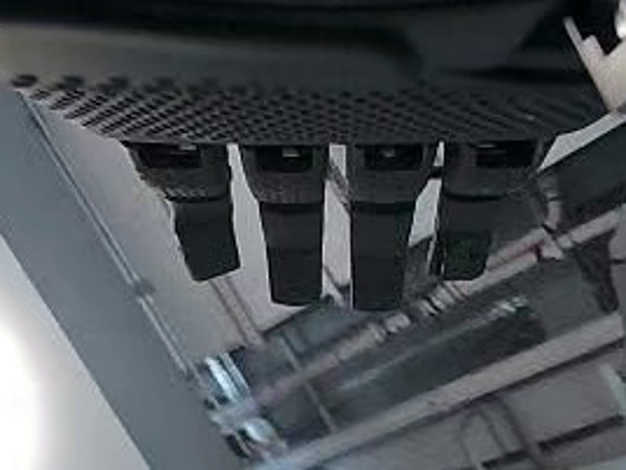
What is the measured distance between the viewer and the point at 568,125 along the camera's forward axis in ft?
0.25

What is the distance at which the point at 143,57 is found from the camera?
6.7cm

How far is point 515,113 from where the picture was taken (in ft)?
0.24

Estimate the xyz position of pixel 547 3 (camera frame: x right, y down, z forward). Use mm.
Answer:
(18, -17, 57)

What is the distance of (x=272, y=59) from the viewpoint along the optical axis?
0.07 meters

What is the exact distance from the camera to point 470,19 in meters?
0.06

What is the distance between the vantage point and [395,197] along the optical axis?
145 mm

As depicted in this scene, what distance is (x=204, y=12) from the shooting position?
0.06 meters

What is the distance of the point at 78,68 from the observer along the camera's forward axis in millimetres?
71

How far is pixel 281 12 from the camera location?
5.9cm
